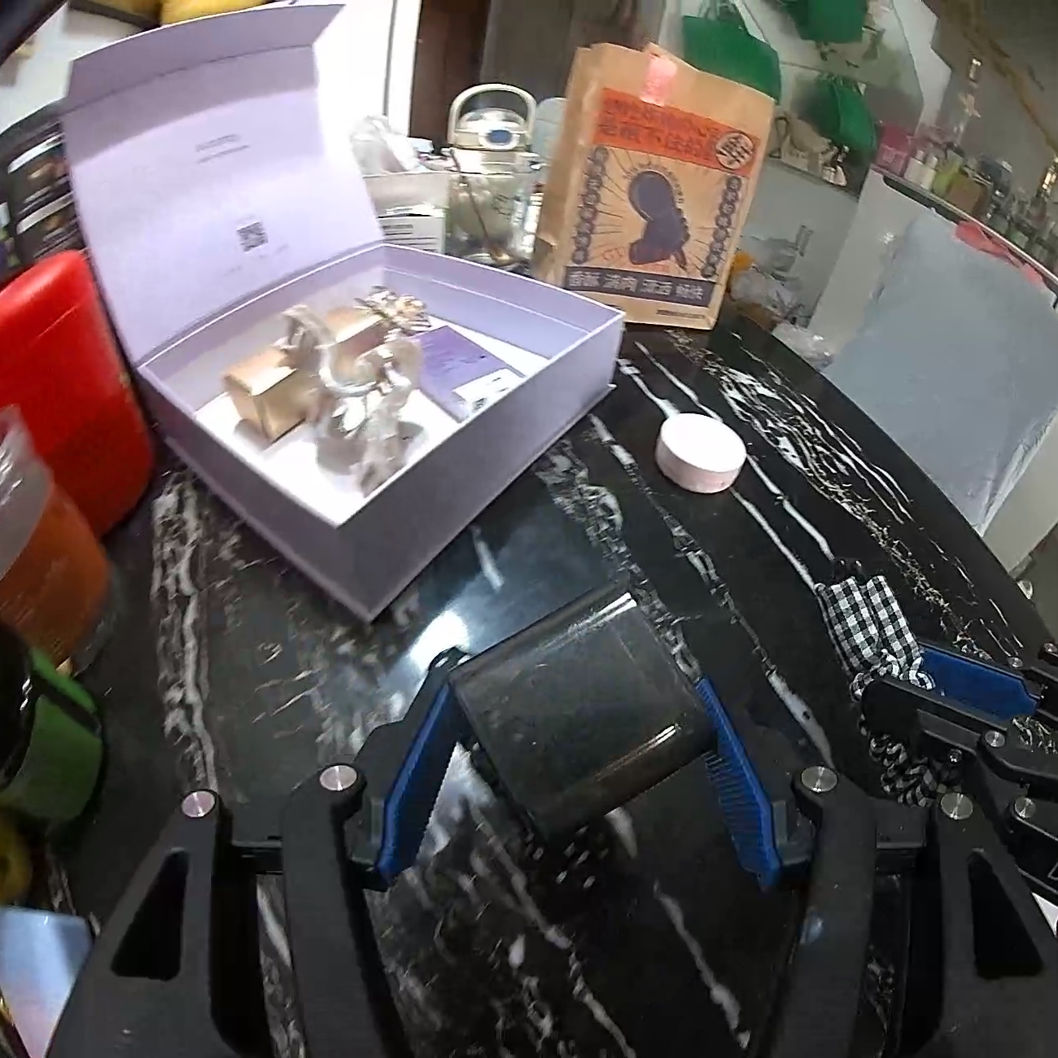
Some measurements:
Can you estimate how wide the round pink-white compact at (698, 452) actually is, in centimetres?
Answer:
5.0
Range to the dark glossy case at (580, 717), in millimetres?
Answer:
94
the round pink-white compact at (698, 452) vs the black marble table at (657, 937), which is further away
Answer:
round pink-white compact
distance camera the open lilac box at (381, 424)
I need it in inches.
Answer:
8.6
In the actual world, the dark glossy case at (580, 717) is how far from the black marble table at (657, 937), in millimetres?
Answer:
114
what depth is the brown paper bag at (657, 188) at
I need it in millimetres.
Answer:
299
